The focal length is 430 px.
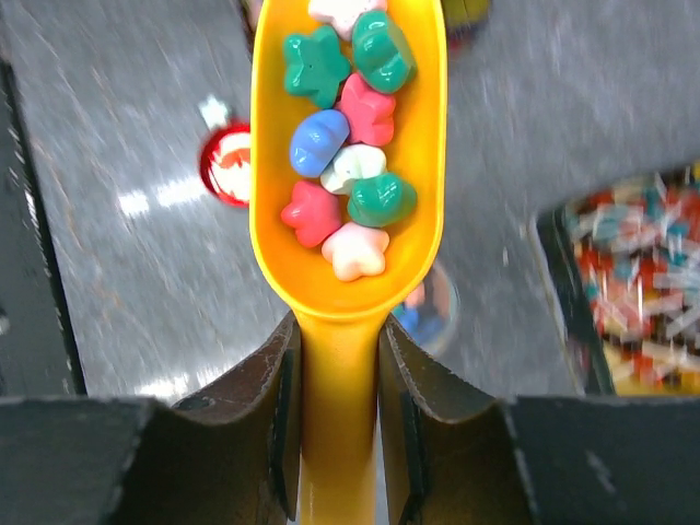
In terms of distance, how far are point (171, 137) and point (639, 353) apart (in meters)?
0.404

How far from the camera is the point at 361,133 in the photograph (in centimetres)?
14.4

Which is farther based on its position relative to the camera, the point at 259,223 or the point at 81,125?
the point at 81,125

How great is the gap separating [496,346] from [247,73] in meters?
0.294

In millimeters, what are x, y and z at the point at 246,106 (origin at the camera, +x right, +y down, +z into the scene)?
(-81, -126, 341)

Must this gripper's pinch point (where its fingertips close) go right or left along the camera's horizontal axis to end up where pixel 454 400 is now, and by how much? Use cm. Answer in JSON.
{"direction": "right", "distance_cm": 2.1}

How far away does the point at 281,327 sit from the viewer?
131mm

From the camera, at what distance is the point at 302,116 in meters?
0.147

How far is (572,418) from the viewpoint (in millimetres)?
33

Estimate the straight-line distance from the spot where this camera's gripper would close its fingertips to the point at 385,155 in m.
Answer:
0.062

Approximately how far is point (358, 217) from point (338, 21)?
0.063 meters

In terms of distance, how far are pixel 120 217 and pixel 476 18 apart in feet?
1.033

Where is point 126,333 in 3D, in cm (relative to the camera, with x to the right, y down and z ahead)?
(-17.8, 5.6, 34.1)

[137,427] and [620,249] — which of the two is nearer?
[137,427]

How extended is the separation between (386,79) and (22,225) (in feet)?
1.133

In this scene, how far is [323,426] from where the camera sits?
0.127 metres

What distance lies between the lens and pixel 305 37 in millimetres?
132

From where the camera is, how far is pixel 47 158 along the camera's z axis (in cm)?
34.3

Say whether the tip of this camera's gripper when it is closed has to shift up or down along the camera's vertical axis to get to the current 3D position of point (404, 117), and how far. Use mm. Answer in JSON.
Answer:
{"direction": "up", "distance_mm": 71}

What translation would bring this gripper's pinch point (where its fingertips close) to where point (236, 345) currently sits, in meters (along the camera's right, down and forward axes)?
(-0.087, 0.044, 0.191)

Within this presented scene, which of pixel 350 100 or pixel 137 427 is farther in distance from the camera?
pixel 350 100

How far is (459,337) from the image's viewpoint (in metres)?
0.339

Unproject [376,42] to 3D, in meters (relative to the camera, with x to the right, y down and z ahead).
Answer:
(0.009, -0.067, 0.128)

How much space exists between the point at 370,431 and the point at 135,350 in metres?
0.275

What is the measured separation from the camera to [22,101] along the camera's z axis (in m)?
0.343

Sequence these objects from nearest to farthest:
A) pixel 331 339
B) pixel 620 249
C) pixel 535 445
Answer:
1. pixel 535 445
2. pixel 331 339
3. pixel 620 249

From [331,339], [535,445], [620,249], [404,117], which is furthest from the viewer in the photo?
[620,249]
